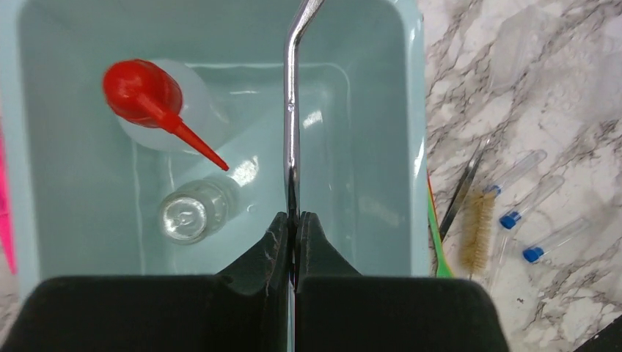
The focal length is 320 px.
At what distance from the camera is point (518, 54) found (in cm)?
33.5

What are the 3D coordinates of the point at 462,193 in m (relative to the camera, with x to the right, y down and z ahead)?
(0.158, 0.014, 0.337)

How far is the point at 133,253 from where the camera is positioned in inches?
9.53

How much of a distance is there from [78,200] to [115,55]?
0.330 feet

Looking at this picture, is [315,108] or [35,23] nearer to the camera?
[35,23]

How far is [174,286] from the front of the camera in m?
0.03

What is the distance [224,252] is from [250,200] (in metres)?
0.06

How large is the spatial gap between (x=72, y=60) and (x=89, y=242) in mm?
107

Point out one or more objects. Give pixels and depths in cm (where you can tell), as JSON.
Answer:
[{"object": "red-bulbed dropper", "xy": [147, 95], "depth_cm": 15.4}, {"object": "small clear glass vessel", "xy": [189, 215]}, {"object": "pink marker", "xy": [6, 213]}]

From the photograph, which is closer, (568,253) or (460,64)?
(460,64)

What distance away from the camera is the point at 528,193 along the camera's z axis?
0.35 meters

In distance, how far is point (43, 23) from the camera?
158 millimetres

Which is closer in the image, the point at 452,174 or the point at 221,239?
the point at 221,239

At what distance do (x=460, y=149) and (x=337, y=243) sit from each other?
0.16m

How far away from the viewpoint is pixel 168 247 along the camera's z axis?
0.29 meters

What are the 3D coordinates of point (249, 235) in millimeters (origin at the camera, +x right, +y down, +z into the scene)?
(-63, 54, 309)

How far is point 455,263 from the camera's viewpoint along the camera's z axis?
0.34 m

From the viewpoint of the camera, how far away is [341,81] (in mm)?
280
